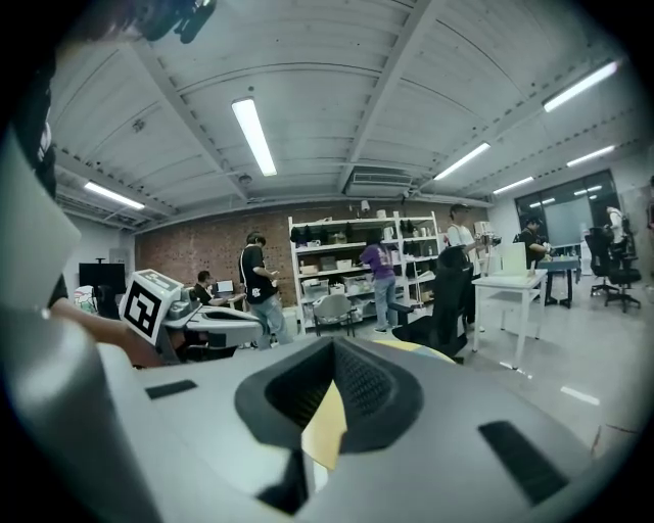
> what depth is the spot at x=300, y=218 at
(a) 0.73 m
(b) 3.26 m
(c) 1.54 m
(b)
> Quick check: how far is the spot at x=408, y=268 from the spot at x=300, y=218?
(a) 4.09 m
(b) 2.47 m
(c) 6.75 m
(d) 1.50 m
(b)
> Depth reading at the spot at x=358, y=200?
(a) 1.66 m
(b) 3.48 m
(b)
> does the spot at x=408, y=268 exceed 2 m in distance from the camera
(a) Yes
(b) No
(a)
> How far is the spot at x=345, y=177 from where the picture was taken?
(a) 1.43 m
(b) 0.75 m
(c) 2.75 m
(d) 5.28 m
(c)
